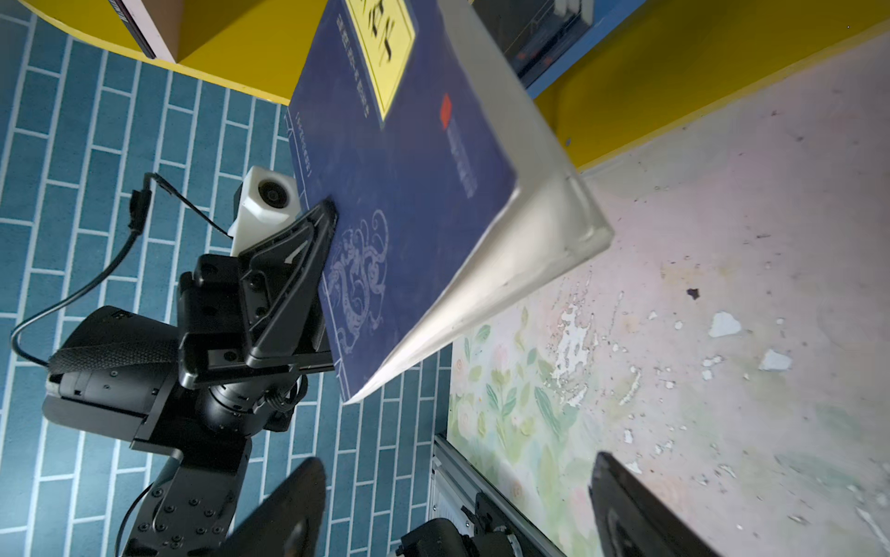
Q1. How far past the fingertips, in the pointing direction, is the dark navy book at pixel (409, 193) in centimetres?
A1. about 4.2 cm

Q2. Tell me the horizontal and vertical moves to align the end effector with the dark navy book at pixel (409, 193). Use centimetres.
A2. left by 1.4 cm / up by 6.8 cm

